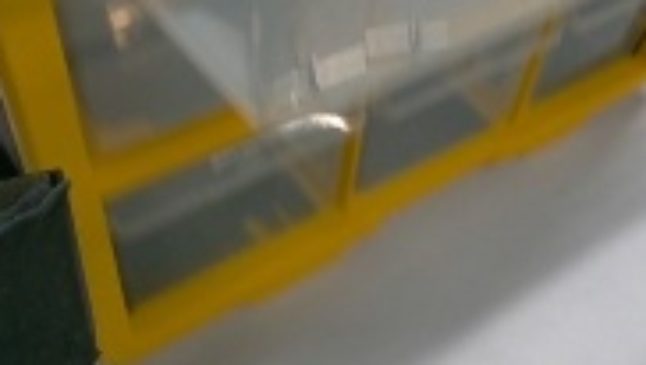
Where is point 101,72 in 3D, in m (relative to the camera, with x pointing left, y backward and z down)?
(0.064, -0.238, -0.031)

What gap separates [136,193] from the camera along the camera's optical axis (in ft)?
0.906

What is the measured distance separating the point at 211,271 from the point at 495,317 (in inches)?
5.64

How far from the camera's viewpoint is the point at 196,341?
360 mm

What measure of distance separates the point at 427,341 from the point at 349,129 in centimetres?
11.3

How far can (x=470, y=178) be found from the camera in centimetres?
44.5

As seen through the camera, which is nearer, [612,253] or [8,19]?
[8,19]

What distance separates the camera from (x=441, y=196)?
434 millimetres

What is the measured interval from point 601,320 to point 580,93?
14.8 cm

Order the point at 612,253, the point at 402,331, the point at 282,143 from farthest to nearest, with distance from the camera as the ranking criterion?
1. the point at 612,253
2. the point at 402,331
3. the point at 282,143

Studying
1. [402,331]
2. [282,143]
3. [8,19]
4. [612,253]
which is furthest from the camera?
[612,253]

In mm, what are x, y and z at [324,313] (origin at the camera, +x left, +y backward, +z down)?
(-1, -375, 65)

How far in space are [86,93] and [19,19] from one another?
0.039m

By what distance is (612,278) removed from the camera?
1.324 ft

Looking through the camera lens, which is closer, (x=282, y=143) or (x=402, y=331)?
(x=282, y=143)

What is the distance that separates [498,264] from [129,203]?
0.209 m

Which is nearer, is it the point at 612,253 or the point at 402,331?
the point at 402,331

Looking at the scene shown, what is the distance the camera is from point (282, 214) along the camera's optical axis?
36.3cm

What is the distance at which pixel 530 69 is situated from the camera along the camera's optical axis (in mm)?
413

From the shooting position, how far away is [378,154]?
0.379 meters

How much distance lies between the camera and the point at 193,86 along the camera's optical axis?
0.876 feet

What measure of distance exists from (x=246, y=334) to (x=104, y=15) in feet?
0.603

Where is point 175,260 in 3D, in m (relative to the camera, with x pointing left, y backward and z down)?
(0.062, -0.333, 0.034)
